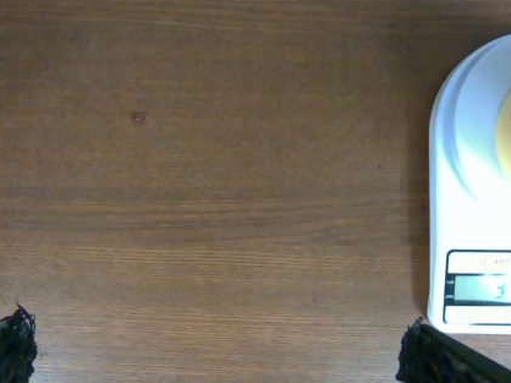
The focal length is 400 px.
How much distance separates the camera from the scale located at 468,165? Measure in cm. Number only.

27.5

gripper to the scale located at 468,165: go left or go right?

right

